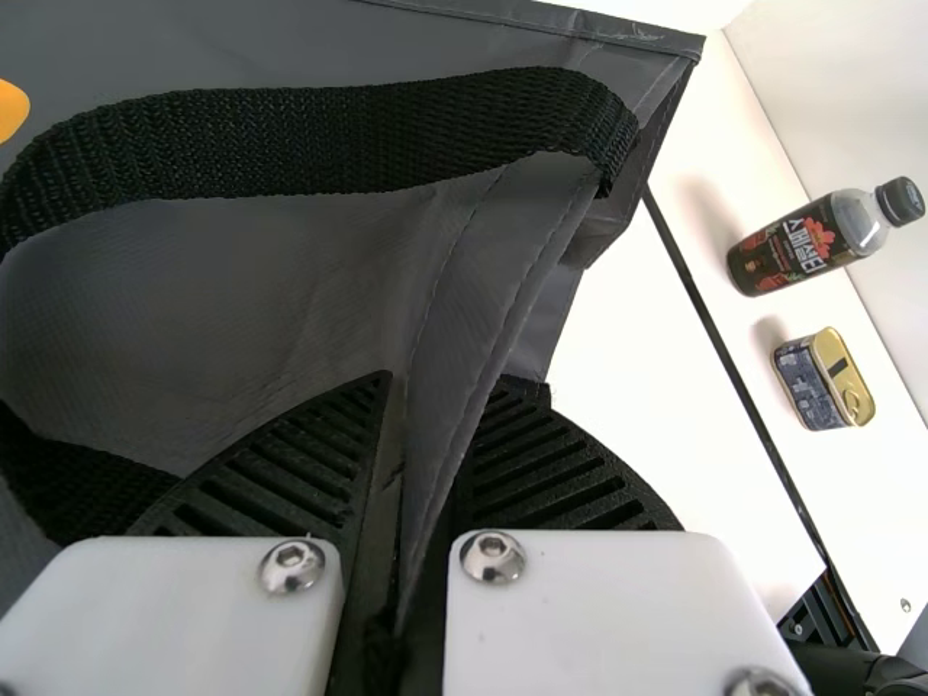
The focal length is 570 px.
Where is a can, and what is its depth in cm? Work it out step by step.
Location: (817, 370)
Edge pixels: (799, 338), (845, 425)
Size in pixels = √((845 - 799)² + (425 - 338)²) = 98 px
True size ≈ 9.3 cm
Distance from the camera = focal length · true size / size in pixels = 570 · 9.3 / 98 = 54.1 cm
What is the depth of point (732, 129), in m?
0.68
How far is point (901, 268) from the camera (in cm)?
66.4
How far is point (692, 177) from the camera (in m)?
0.61
